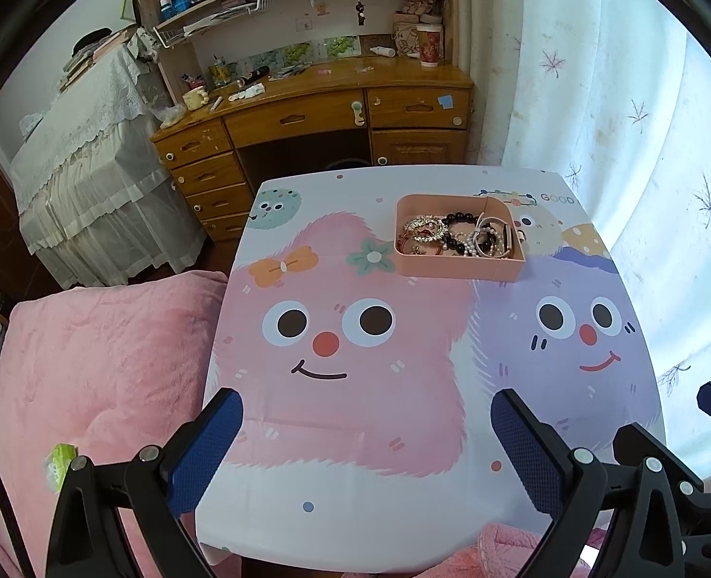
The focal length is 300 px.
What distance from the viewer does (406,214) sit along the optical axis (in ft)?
1.508

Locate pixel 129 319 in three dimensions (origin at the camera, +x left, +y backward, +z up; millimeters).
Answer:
(583, -596, -67)

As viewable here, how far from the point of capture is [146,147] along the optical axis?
0.920 meters

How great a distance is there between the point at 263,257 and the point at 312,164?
41.72 inches

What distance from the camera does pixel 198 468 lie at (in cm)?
6.8

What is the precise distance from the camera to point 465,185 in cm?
51.0

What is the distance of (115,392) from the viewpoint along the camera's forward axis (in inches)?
19.50

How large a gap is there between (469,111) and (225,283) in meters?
0.919

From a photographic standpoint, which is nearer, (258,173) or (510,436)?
(510,436)

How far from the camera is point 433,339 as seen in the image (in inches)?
13.85

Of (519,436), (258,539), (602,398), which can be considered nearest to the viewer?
(519,436)

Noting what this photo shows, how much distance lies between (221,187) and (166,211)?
316mm

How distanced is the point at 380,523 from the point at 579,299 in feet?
1.330

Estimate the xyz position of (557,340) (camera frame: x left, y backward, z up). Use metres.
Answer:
(-0.270, -0.323, -0.064)

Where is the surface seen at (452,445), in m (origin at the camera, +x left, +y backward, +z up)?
(-0.106, -0.278, -0.170)

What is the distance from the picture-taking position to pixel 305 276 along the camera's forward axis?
43.2cm

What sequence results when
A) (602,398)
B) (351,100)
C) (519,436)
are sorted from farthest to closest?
(351,100) > (602,398) > (519,436)

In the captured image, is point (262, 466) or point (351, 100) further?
point (351, 100)

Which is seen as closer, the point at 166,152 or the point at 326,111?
the point at 326,111

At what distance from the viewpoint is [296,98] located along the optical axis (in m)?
0.797

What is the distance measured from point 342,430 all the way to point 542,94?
71.9cm

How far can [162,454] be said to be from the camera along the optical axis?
61 millimetres

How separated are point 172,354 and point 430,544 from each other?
603mm
